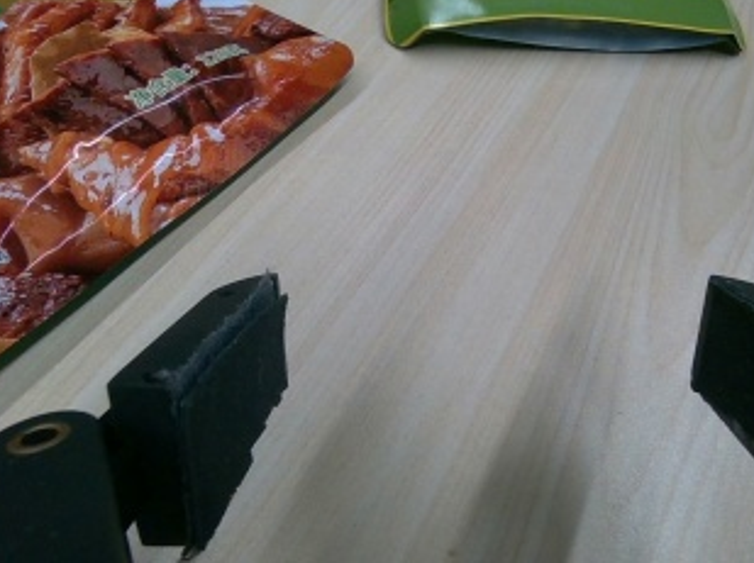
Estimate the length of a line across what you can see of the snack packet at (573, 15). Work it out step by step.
Physical span ~ 13.4 cm
Edges: (386, 15), (733, 15)
Span in the image = 733 - 386 = 347 px
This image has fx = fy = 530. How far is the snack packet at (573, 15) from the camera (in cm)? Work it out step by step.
Depth = focal length * physical span / span in the image = 530 * 13.4 / 347 = 20.5 cm
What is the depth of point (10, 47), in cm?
15.6
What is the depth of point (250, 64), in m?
0.169
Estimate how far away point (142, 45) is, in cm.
16.5
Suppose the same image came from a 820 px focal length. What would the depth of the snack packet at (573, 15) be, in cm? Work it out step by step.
Depth = focal length * physical span / span in the image = 820 * 13.4 / 347 = 31.7 cm
